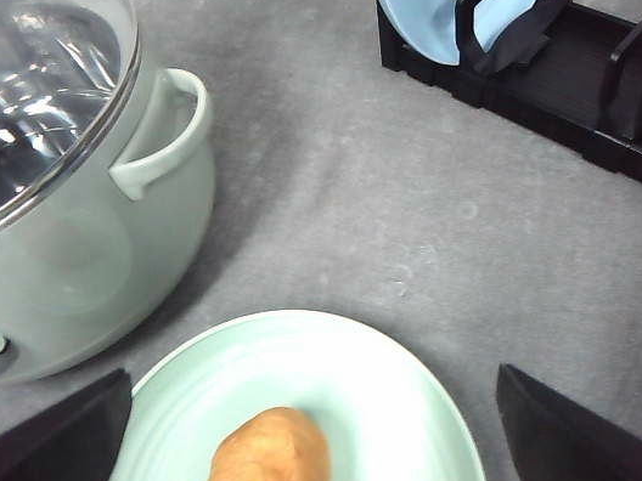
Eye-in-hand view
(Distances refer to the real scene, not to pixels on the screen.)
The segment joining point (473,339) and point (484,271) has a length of 4.5 cm.
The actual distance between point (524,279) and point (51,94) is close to 34.6 cm.
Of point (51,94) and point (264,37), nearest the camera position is point (51,94).
